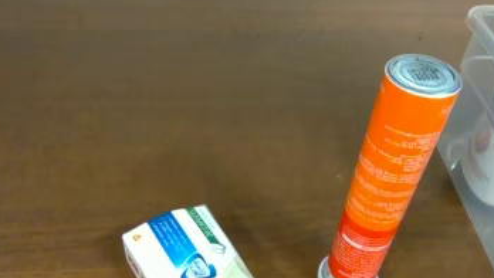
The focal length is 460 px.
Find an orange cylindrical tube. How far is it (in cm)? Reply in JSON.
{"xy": [422, 82], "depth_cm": 16.0}
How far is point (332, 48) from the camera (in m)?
0.45
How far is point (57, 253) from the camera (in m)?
0.27
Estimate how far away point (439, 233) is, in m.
0.30
